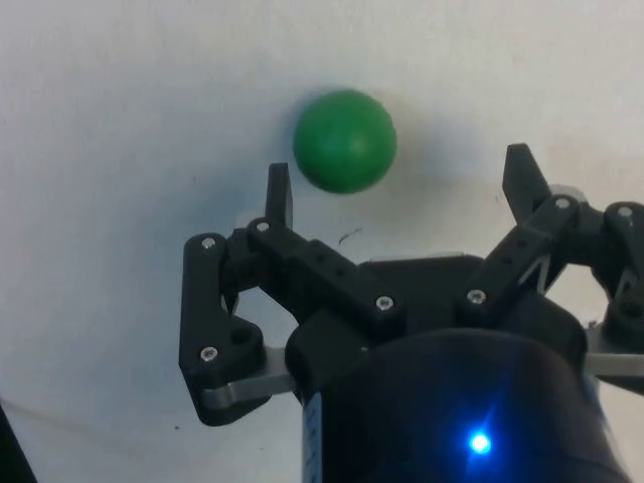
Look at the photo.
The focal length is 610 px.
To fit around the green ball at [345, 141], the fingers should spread 4.3 cm.
